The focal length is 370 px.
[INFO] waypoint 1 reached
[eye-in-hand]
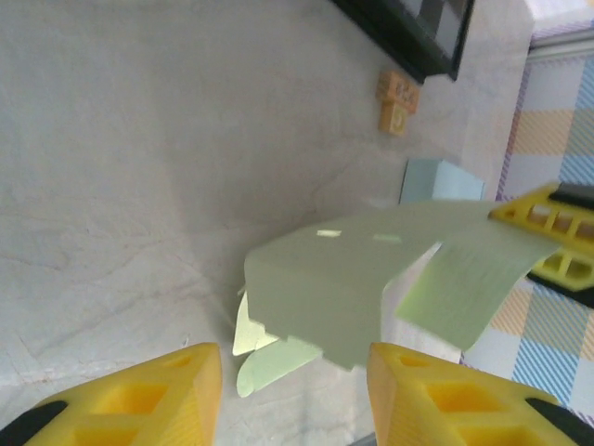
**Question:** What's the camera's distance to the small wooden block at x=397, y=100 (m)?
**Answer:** 0.384

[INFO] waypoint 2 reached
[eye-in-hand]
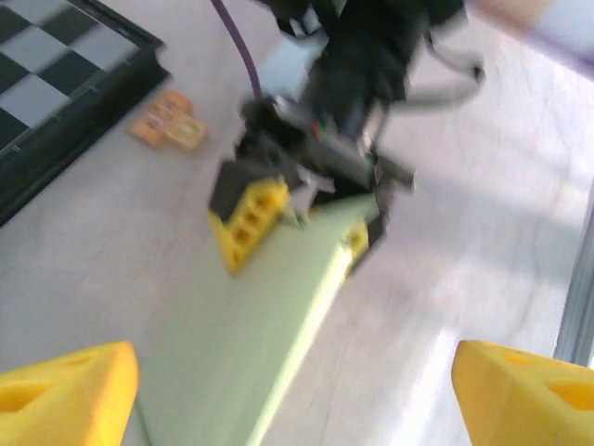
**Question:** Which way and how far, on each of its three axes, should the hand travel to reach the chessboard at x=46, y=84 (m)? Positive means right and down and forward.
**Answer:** [-0.209, -0.045, +0.262]

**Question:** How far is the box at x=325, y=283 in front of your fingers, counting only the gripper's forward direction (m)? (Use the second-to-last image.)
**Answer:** 0.076

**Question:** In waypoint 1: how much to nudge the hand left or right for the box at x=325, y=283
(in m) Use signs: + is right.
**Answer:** +0.015

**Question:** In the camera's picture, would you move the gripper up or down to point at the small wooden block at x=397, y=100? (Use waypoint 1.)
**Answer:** up

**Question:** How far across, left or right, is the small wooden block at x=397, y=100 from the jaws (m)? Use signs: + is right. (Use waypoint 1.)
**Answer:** +0.112

